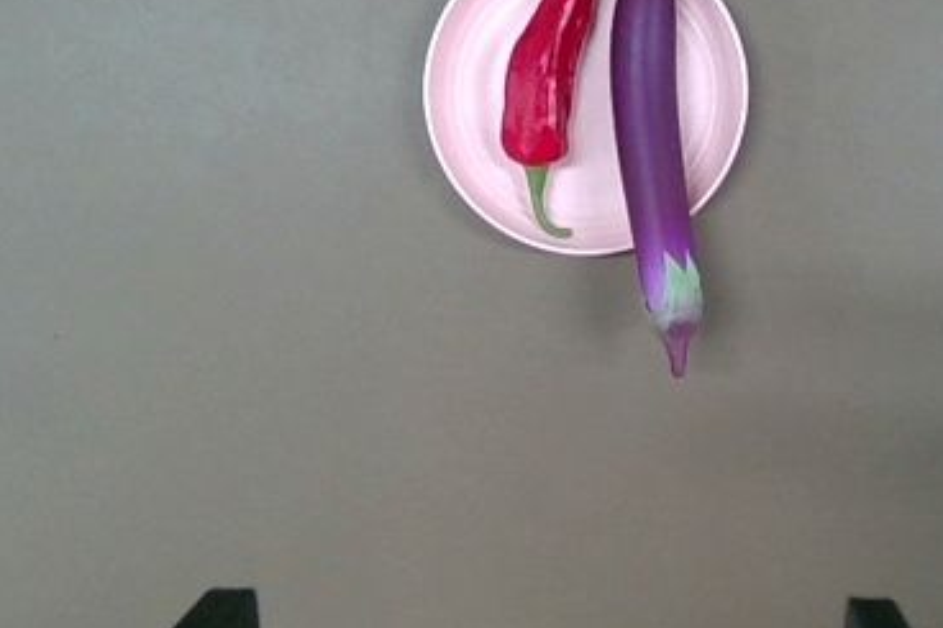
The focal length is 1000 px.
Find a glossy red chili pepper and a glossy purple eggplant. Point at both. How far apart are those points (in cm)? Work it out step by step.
Glossy red chili pepper: pixel (541, 75), depth ≈ 59.4 cm
Glossy purple eggplant: pixel (644, 11), depth ≈ 58.3 cm
Gap in the image plane ≈ 7.1 cm
Depth gap = 59.4 − 58.3 = 1.1 cm
Distance = √(gap in the image plane² + depth gap²) = √(7.1² + 1.1²) = 7.2 cm
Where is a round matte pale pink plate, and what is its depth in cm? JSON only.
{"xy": [480, 26], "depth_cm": 61.1}
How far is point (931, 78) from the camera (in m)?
0.637
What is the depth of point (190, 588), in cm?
66.3
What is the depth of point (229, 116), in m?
0.627
